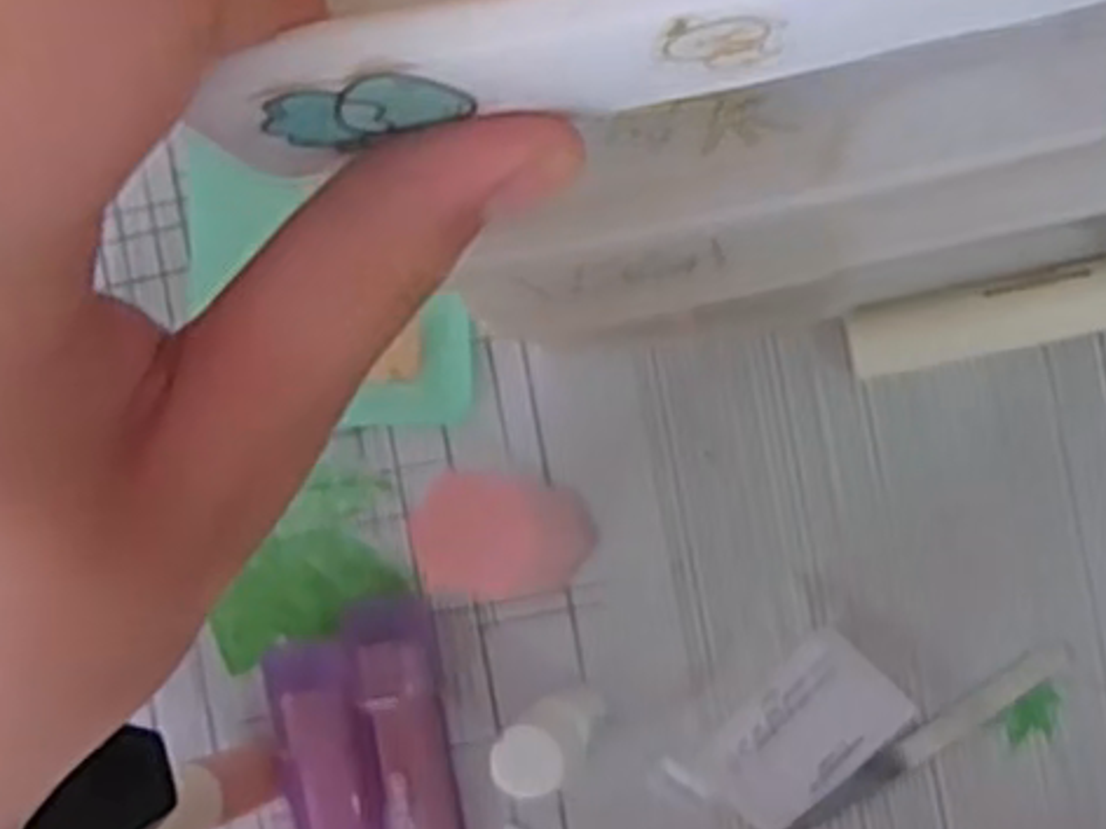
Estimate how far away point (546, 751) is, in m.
0.348
